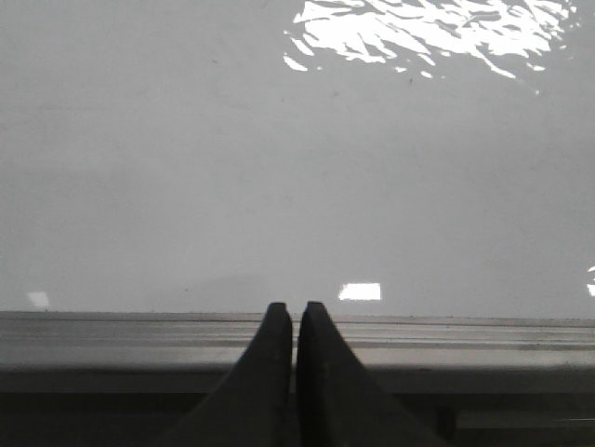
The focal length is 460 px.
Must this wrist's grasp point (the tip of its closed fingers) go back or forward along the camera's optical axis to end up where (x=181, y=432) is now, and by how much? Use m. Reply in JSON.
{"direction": "back", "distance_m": 0.054}

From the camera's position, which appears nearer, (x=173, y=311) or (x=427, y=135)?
(x=173, y=311)

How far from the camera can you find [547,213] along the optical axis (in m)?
0.229

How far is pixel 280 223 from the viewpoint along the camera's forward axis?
21.2 cm

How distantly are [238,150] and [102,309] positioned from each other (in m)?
0.092

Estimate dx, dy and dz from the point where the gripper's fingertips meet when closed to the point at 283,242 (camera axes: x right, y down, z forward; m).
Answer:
(-0.006, -0.016, 0.094)

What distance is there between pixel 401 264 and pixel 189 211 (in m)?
0.101

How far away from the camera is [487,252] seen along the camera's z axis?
0.729ft

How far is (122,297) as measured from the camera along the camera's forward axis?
0.200 m

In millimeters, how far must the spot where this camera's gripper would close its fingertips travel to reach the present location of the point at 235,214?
102

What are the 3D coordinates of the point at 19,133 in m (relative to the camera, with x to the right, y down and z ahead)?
(-0.124, -0.032, 0.206)

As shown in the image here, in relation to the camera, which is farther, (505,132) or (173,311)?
(505,132)

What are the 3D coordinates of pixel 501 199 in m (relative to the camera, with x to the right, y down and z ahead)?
(0.101, -0.002, 0.228)

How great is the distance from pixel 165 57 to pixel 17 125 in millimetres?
72

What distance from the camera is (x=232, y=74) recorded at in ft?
0.731

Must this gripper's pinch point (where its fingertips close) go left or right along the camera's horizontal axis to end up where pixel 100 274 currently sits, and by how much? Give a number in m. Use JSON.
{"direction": "left", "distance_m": 0.085}

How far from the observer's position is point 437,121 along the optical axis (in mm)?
231

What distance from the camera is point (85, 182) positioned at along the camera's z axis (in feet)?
0.674

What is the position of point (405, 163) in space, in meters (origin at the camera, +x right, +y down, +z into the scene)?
(0.053, -0.020, 0.225)

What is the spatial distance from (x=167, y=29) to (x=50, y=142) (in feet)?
0.249

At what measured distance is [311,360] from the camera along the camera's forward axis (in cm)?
8.9

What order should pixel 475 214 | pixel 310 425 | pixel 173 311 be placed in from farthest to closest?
pixel 475 214 → pixel 173 311 → pixel 310 425

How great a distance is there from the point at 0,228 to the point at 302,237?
13.0cm

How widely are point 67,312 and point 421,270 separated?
0.157m

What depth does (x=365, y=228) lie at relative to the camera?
21.7 centimetres

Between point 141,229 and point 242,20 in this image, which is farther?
point 242,20

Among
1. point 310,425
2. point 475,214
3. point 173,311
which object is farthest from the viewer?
point 475,214
